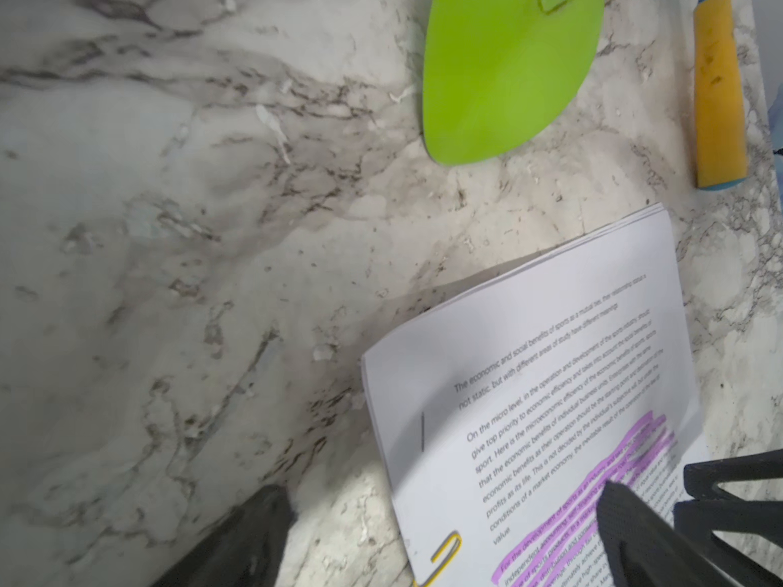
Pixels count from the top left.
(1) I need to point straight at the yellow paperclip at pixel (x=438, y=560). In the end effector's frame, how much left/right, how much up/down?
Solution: 1 mm to the right, 46 mm down
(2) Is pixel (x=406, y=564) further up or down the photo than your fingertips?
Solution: down
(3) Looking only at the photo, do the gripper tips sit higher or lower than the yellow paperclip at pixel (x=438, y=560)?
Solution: higher
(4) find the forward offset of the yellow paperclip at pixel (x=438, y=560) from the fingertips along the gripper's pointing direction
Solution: 10 mm
